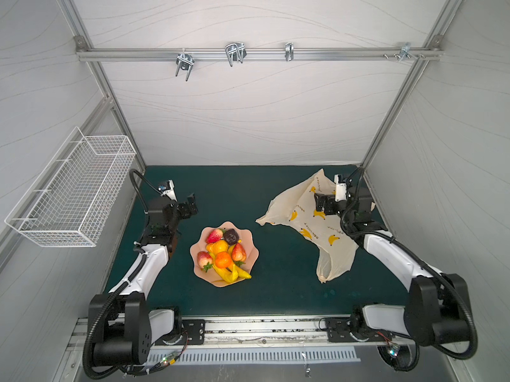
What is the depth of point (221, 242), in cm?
89.1
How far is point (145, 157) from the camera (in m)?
1.232
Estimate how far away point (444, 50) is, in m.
0.796
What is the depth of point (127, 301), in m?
0.418
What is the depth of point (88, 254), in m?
0.825
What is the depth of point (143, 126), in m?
1.077
